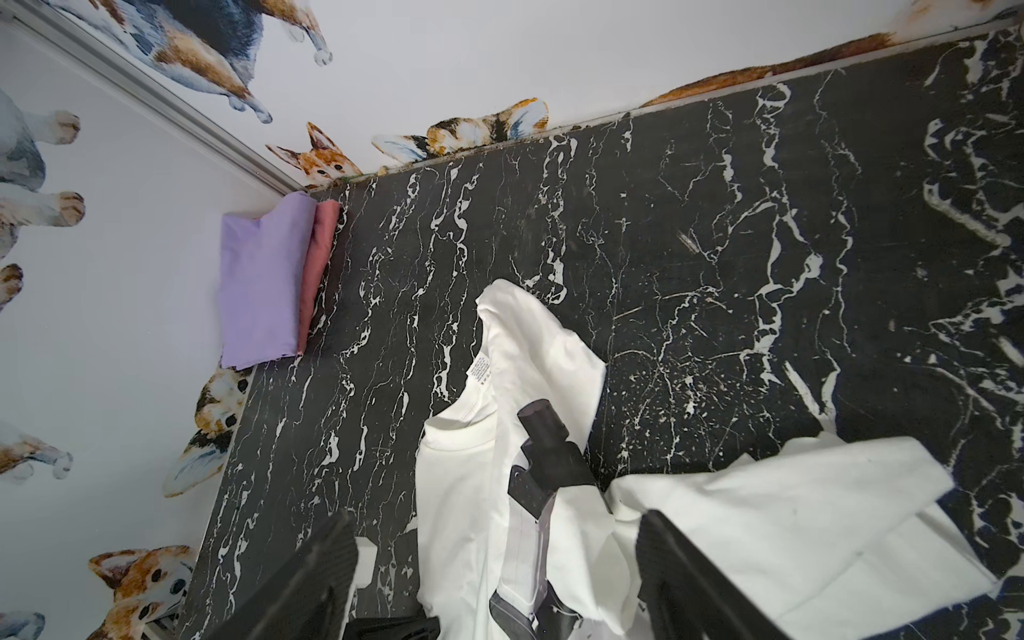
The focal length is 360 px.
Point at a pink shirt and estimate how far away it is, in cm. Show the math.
Position in the image: (319, 260)
Opposite edges: (296, 354), (330, 200)
Span in pixels = √((330 − 296)² + (354 − 200)²) = 158 px
Real span ≈ 24.5 cm
Depth = focal length × real span / span in pixels = 360 × 24.5 / 158 = 55.8 cm
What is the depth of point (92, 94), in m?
0.48
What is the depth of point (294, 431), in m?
0.53
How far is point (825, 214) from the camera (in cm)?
30.1
